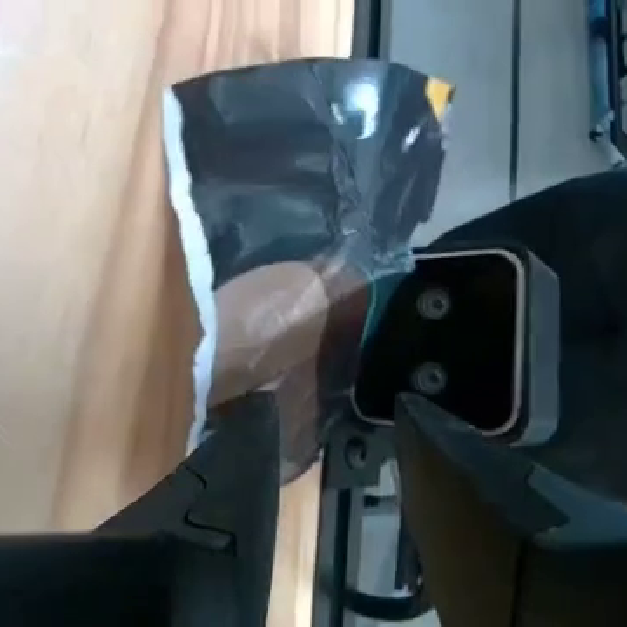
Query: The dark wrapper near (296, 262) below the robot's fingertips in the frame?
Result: no
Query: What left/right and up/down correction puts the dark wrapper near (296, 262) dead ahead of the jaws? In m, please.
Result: 0.009 meters to the left, then 0.024 meters up
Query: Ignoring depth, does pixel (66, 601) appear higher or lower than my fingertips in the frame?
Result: lower
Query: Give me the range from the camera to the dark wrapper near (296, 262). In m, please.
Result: 0.125 meters
